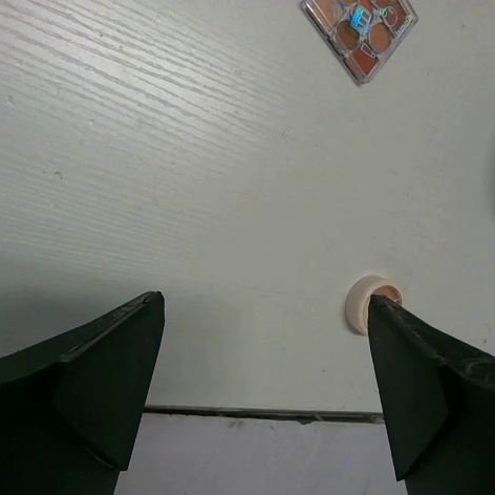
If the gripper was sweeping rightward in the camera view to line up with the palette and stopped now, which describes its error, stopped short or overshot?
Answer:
Stopped short
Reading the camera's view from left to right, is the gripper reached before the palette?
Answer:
Yes
